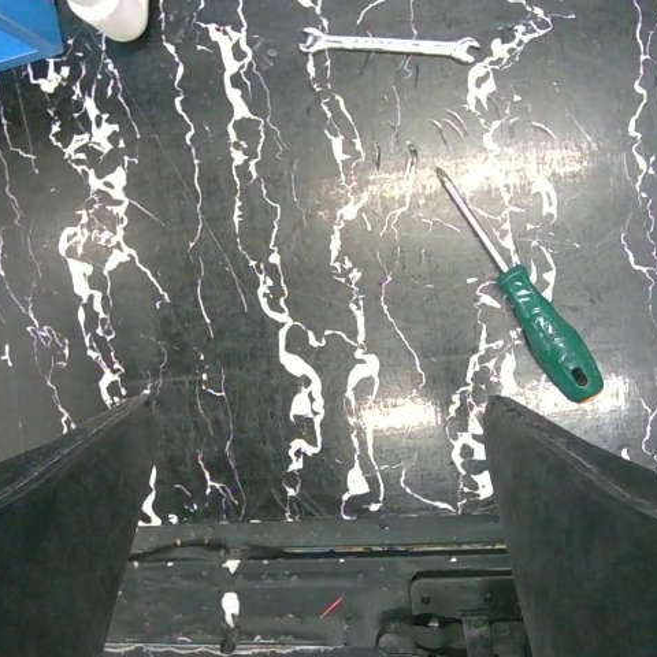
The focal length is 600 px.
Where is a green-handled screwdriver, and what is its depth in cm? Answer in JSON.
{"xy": [556, 342], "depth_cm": 33.6}
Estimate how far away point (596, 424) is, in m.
0.359
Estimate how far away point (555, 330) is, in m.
0.336
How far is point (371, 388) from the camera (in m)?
0.383
